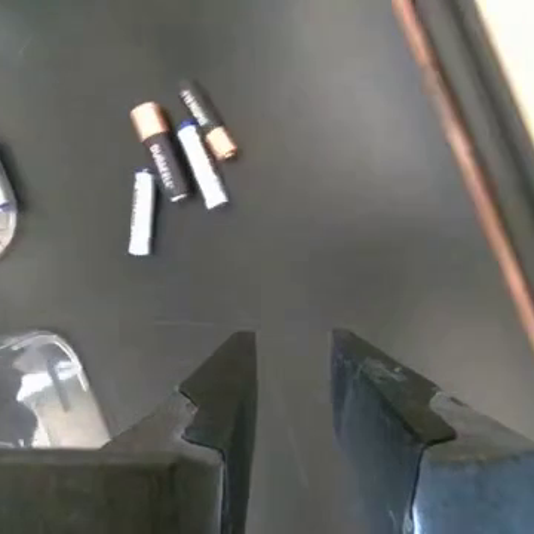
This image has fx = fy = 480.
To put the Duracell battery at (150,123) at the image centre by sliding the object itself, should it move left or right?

right

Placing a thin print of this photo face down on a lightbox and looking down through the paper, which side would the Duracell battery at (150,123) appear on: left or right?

right

